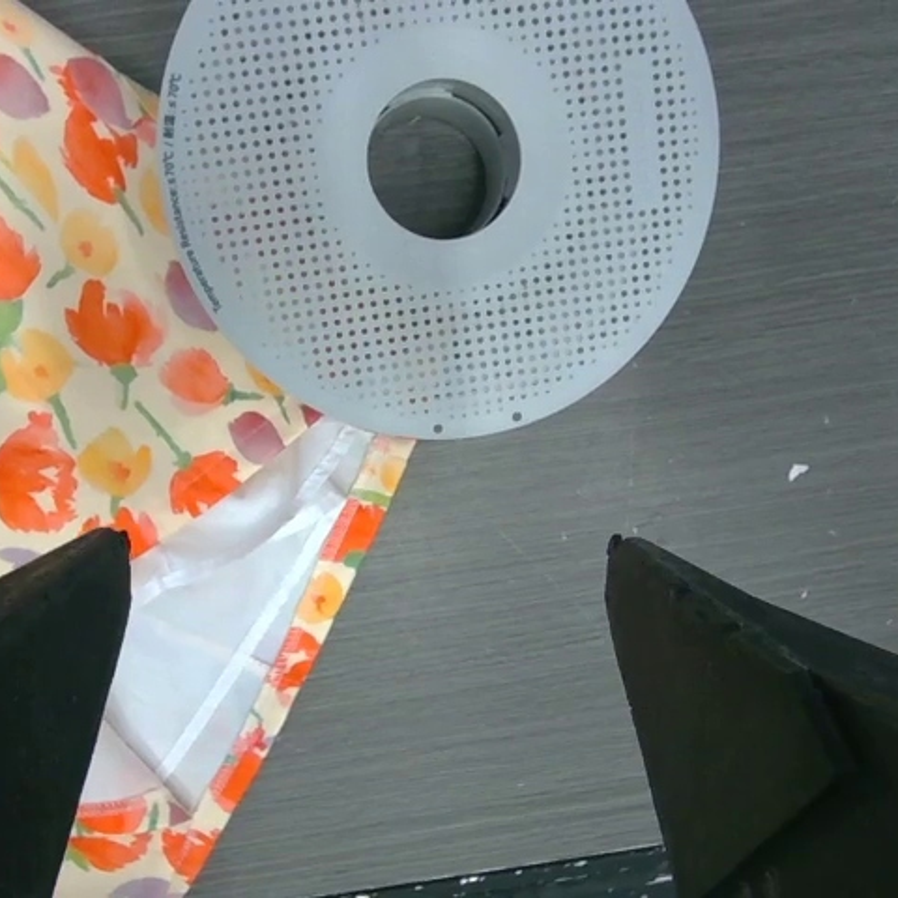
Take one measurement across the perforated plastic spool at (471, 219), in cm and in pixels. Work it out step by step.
Actual size ≈ 19.3 cm
Endpoints: (173, 219), (709, 219)
Size in the image = 709 - 173 = 536 px
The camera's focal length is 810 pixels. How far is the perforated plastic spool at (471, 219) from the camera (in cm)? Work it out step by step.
Depth = focal length · actual size / size in the image = 810 · 19.3 / 536 = 29.2 cm
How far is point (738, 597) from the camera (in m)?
0.110
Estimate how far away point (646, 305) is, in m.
0.298
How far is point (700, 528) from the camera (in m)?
0.388
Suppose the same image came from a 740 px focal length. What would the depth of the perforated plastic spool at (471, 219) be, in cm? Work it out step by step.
Depth = focal length · actual size / size in the image = 740 · 19.3 / 536 = 26.6 cm
